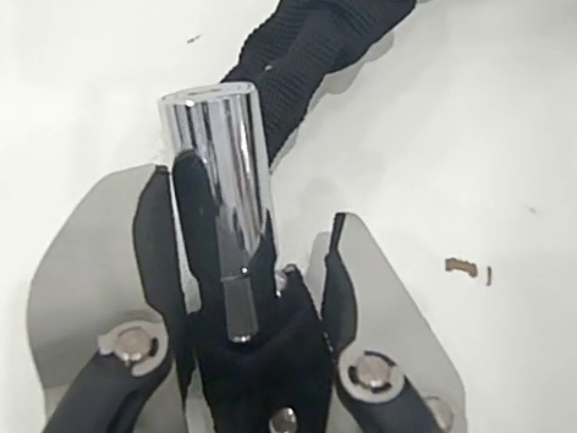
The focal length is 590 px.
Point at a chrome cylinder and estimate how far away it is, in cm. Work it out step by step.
Location: (213, 127)
Endpoints: (207, 87), (249, 341)
Apparent size = √((249 − 207)² + (341 − 87)²) = 257 px
Physical size ≈ 4.9 cm
Distance from the camera = focal length × physical size / apparent size = 590 × 4.9 / 257 = 11.2 cm
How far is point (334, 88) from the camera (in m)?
0.151
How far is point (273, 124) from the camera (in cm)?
13.4
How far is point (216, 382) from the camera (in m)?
0.116
